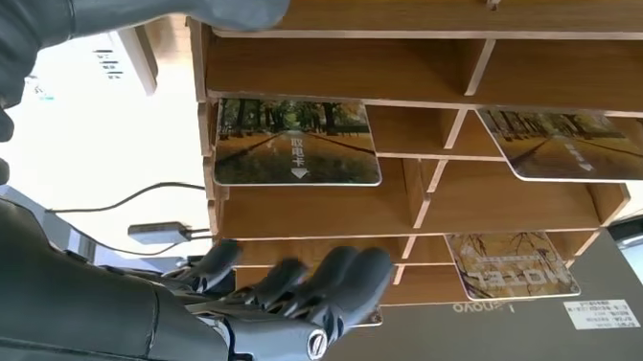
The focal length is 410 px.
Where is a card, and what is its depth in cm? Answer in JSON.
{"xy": [288, 142], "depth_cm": 13.7}
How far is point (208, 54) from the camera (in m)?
0.154
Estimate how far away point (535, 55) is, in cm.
16.7
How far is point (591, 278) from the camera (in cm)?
41.8
